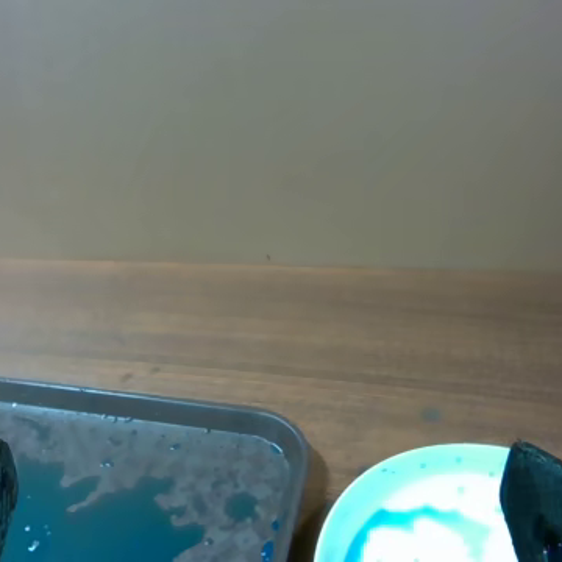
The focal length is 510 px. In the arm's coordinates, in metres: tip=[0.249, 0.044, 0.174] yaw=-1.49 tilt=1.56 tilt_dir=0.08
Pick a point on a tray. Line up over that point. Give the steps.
Tray: pixel (161, 478)
Going straight down, the gripper lands: below the picture
Error right in the picture ≈ -0.078 m
Error up in the picture ≈ 0.174 m
Picture right, in the arm's axes = (cos(yaw), sin(yaw)) = (cos(-1.49), sin(-1.49)) = (0.081, -0.997)
Picture up, in the arm's axes = (-sin(yaw), cos(yaw)) = (0.997, 0.081)
Move = error right × picture right + error up × picture up = -0.078 × (0.081, -0.997) + 0.174 × (0.997, 0.081) = (0.167, 0.092) m
Target = tip + move = (0.249, 0.044) + (0.167, 0.092) = (0.416, 0.136) m
Length of the move = √(0.167² + 0.092²) = 0.191 m
Lined up already (within 0.02 m)? 0.191 ≥ 0.02, so no
